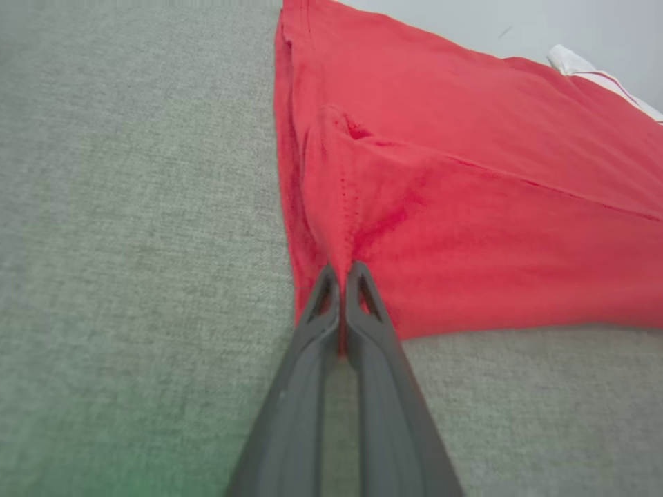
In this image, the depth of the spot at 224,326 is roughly 3.7 in.
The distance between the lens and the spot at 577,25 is 17.5 in.
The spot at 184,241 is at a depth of 4.2 in.
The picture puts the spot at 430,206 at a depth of 5.3 in.
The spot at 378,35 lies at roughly 9.6 in from the camera.
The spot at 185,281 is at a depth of 3.9 in.
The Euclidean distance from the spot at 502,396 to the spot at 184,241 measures 4.4 in.
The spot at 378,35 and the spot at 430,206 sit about 6.8 in from each other.
